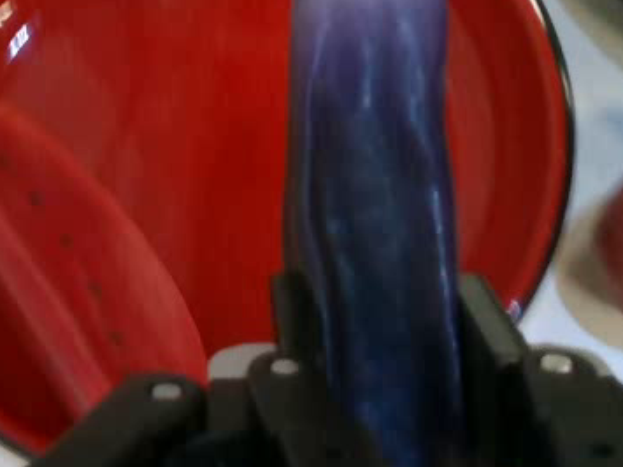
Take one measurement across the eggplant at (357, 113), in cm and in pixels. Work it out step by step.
Actual size: about 2.5 cm
Edge pixels: (290, 115), (442, 111)
Apparent size = sqrt((442 - 290)^2 + (115 - 111)^2) = 152 px
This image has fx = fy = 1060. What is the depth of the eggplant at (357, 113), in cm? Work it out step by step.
Depth = focal length * actual size / apparent size = 1060 * 2.5 / 152 = 17.4 cm
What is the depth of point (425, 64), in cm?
17.0
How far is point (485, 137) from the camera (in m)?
0.37
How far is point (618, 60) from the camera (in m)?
0.38
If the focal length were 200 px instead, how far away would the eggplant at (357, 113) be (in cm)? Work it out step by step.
Depth = focal length * actual size / apparent size = 200 * 2.5 / 152 = 3.3 cm
